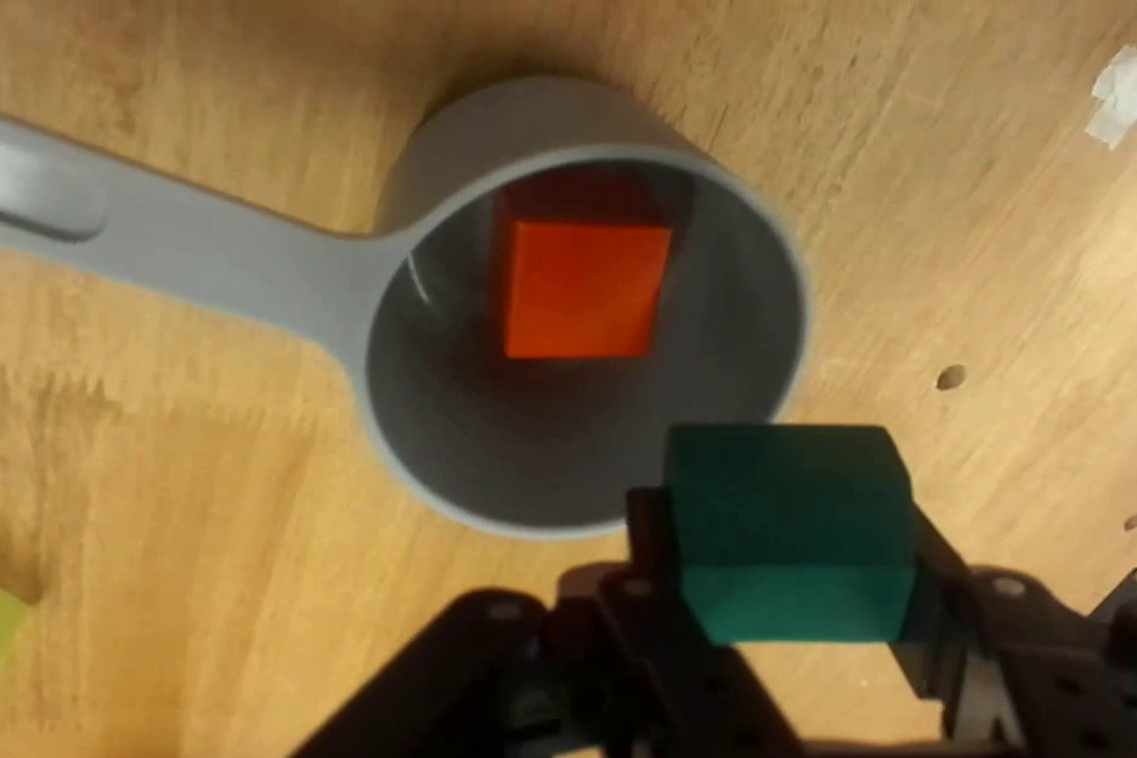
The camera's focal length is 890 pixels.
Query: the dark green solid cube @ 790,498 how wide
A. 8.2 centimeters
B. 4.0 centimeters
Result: B
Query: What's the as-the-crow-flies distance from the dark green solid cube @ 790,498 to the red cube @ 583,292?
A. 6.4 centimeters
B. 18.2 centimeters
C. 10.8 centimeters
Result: A
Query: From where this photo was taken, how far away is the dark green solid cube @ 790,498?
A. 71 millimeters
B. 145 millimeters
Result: B
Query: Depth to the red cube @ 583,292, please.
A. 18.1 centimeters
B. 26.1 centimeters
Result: A
